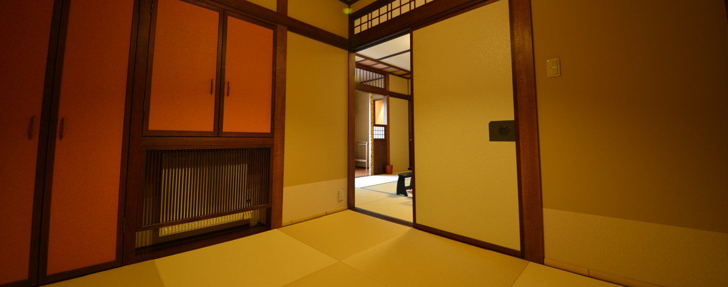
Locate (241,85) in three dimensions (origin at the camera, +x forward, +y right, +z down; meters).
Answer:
(2.16, -1.09, -0.52)

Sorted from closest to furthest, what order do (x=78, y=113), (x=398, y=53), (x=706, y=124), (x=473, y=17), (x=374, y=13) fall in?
(x=706, y=124) → (x=78, y=113) → (x=473, y=17) → (x=374, y=13) → (x=398, y=53)

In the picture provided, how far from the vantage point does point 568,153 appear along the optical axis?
5.29 feet

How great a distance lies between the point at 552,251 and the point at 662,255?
0.50 meters

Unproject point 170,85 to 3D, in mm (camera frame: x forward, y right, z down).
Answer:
(1826, -1463, -436)

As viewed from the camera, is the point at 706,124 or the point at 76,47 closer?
the point at 706,124

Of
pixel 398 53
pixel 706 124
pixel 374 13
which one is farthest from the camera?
pixel 398 53

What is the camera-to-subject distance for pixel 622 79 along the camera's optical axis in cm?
146

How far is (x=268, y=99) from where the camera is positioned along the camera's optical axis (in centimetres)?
233

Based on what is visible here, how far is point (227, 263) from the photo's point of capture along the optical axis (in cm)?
168

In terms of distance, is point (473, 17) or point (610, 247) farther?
point (473, 17)

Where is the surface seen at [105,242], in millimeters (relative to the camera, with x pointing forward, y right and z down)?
(1602, -1715, 653)

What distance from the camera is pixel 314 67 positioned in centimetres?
273

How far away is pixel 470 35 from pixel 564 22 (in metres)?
0.62

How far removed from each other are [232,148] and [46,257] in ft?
3.91

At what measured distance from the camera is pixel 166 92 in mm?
1812

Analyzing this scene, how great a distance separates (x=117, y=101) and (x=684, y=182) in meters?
3.47

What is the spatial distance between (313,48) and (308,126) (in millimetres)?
892

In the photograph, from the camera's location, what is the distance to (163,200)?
6.06 ft

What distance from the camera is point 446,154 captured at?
7.17ft

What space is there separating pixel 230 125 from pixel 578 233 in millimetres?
2706

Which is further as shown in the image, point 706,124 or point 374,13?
point 374,13

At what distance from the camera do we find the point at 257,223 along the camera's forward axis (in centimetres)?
248
